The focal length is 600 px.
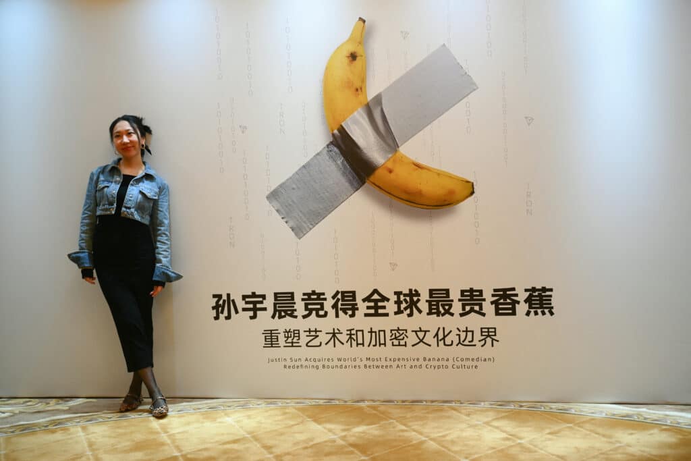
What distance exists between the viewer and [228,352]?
2.71 metres

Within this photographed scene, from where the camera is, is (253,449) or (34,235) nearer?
(253,449)

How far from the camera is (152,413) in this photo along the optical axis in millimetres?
2469

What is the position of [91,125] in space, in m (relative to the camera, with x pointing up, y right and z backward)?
(0.48, -1.17, -2.76)

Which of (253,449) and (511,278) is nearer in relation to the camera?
(253,449)

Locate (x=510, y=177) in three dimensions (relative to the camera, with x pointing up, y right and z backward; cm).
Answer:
(22, 69, -250)

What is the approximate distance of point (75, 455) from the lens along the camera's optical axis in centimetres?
207

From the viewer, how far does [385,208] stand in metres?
2.58

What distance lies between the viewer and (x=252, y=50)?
2.65 meters

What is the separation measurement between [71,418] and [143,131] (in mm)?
1260

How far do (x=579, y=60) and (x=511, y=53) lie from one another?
275 millimetres

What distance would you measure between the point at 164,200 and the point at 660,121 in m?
2.11

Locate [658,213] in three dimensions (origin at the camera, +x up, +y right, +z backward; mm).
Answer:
(69, 1273, -2434)

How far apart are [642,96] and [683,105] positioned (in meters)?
0.16

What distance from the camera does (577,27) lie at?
245 centimetres

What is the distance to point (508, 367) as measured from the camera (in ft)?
8.31

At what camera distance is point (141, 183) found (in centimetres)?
258

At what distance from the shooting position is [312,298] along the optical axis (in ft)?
8.67

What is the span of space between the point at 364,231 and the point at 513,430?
99 cm

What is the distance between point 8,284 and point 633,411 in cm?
279
